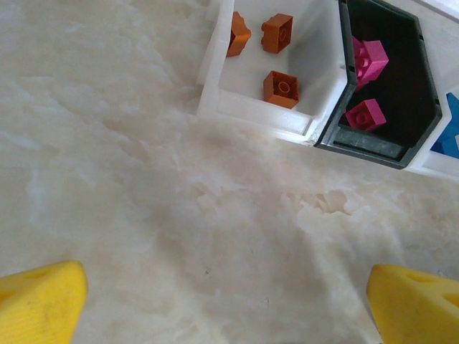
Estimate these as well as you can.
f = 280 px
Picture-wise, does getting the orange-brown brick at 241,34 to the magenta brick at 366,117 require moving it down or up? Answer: down
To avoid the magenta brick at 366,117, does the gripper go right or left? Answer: left
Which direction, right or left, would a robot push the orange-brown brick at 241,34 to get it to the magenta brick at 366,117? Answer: right
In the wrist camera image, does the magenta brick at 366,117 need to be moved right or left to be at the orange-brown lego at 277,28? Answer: left
